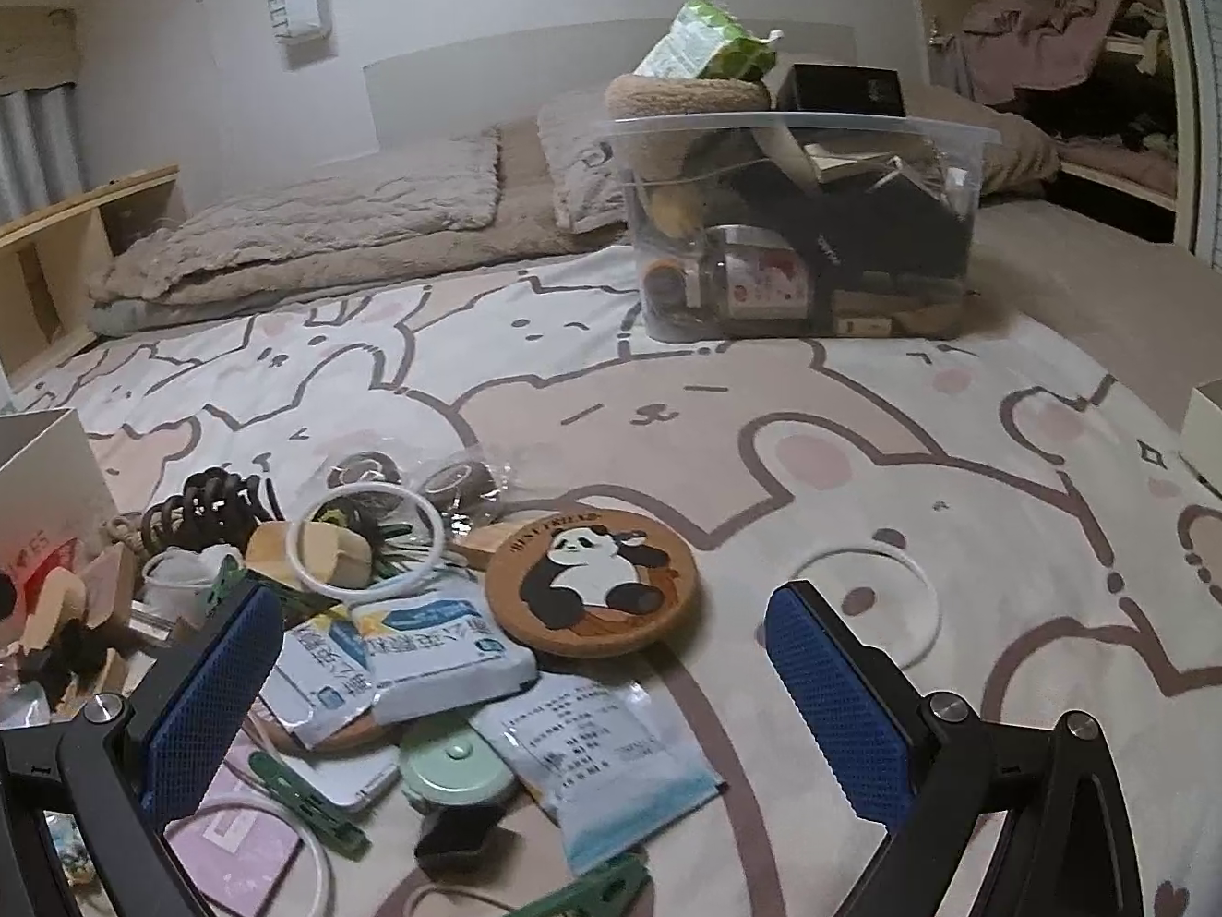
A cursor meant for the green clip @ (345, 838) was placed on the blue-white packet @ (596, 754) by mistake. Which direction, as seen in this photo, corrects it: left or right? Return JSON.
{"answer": "left"}

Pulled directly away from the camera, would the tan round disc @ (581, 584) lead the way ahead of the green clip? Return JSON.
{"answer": "yes"}

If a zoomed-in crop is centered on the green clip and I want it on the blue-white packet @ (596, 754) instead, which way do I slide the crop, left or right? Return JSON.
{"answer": "right"}

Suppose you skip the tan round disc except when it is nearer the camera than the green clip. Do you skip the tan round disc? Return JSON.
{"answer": "yes"}

